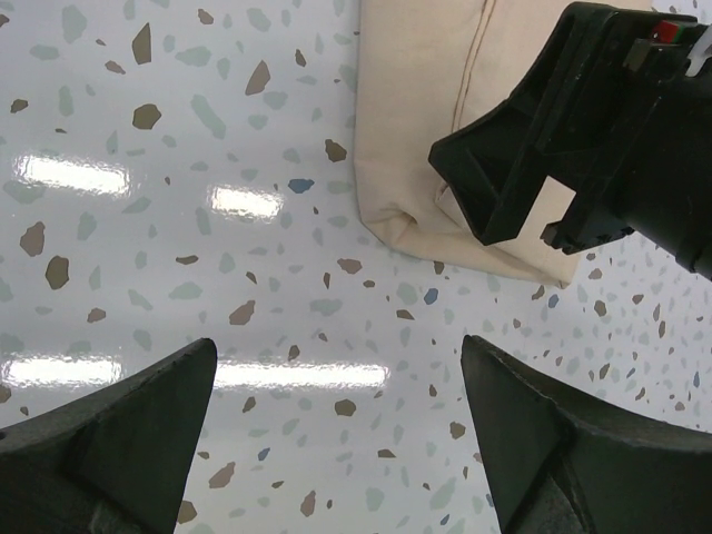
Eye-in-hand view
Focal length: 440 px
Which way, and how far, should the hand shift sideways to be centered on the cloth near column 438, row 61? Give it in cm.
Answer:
Right 6.4 cm
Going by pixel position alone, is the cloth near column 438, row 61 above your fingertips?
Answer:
Yes
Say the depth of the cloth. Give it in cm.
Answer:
31.0 cm
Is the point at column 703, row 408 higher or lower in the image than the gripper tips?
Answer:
Lower
